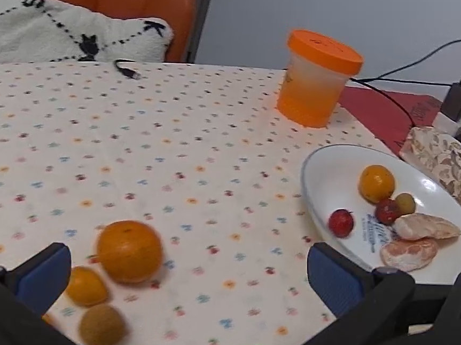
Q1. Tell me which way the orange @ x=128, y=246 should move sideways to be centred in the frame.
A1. right

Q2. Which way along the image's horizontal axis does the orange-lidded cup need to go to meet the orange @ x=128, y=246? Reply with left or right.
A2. left

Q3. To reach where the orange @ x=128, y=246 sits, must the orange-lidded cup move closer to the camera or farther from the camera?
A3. closer

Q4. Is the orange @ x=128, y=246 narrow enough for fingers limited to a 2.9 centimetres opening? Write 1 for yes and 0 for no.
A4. 0

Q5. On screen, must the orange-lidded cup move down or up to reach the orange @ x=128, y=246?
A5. down

